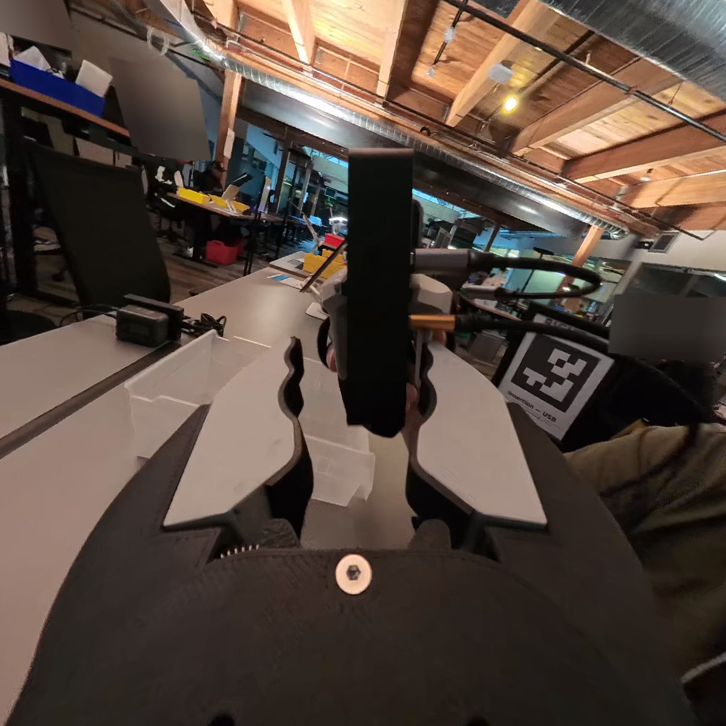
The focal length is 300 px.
(1) Give me the range from the camera to the grey table at <59, 361>.
Solution: 0.468 meters
(2) Quick sanity check: the gold plug at <432, 322> more than 0.1 meters out from the camera?
Solution: Yes
(3) hey which is further back, pixel <292, 285> or pixel <215, 45>
Solution: Pixel <215, 45>
(4) Out of pixel <498, 380> and pixel <285, 27>, which is closer in?
Solution: Pixel <498, 380>
(5) Compare the depth of pixel <508, 511> and pixel <146, 394>; which is closer to the camera?
Solution: Pixel <508, 511>
